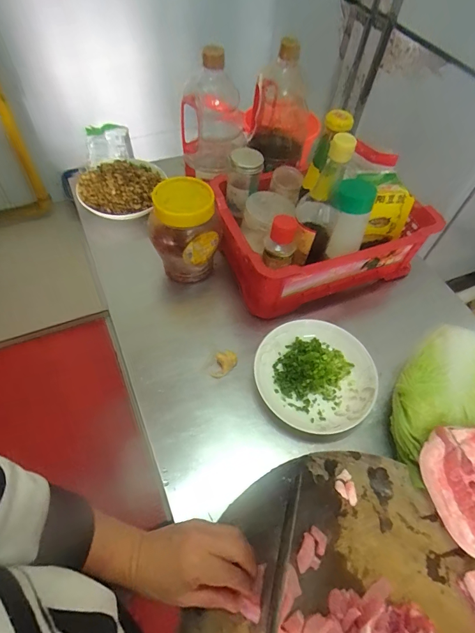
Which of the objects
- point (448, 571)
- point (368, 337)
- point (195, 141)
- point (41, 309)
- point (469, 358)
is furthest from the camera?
point (41, 309)

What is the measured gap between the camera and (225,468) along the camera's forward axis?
49.7cm

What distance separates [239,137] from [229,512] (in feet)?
1.933

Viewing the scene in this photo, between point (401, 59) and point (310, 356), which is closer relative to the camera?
point (310, 356)

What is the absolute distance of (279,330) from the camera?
0.589 metres

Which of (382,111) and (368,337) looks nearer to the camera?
(382,111)

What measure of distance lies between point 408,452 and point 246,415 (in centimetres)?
21.9

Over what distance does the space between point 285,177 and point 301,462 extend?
0.445 meters

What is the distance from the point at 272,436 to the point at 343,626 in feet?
0.701

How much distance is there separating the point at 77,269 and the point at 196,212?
4.499ft

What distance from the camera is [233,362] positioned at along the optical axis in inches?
22.72

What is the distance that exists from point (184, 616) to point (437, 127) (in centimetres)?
130.1

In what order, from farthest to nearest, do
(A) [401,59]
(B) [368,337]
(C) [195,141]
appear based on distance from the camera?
(B) [368,337], (A) [401,59], (C) [195,141]

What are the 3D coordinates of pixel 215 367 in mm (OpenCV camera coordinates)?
(-35, 81, 579)

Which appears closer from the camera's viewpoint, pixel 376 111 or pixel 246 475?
pixel 246 475

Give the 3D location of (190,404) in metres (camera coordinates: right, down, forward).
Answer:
(-0.069, 0.130, 0.546)

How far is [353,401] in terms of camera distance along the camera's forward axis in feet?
1.799

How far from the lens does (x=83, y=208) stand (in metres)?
0.726

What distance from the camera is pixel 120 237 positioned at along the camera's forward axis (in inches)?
32.02

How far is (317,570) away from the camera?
412 mm

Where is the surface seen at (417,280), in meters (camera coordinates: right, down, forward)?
(0.663, -0.133, 1.356)

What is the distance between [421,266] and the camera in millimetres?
1308

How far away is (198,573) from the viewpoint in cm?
33.7
